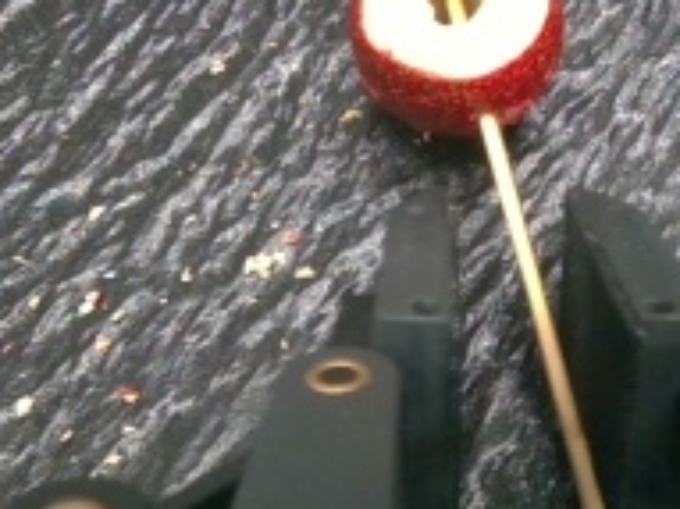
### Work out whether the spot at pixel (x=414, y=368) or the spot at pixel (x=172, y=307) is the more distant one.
The spot at pixel (x=172, y=307), by depth.

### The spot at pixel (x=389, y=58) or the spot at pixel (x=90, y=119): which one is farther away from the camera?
The spot at pixel (x=90, y=119) is the more distant one.

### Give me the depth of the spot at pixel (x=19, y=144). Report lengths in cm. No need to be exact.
Maybe 13cm.

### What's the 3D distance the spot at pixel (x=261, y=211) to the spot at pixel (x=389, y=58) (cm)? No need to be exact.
Around 3cm.

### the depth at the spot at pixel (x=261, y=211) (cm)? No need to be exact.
12cm from the camera.

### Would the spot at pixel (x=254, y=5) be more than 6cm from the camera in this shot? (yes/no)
yes

